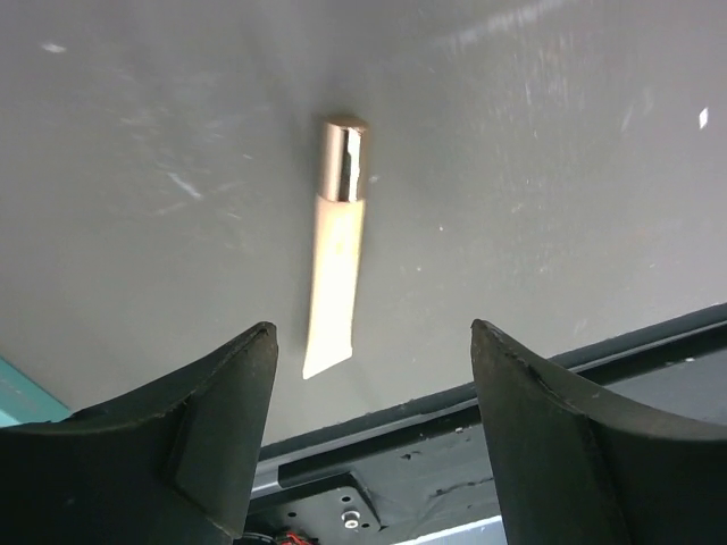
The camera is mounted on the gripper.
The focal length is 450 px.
the spot at pixel 260,244 or the spot at pixel 452,422 farther away: The spot at pixel 452,422.
the spot at pixel 389,525 distance from viewpoint: 13in.
camera-nearest of the spot at pixel 549,90 and the spot at pixel 102,42: The spot at pixel 102,42.
the spot at pixel 317,58 distance from lens: 6in.
